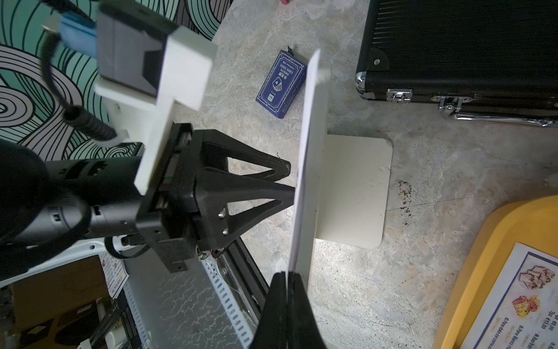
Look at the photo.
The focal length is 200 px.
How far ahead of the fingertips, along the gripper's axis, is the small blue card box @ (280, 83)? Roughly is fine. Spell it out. Three hundred millimetres.
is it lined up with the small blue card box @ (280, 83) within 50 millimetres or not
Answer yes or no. No.
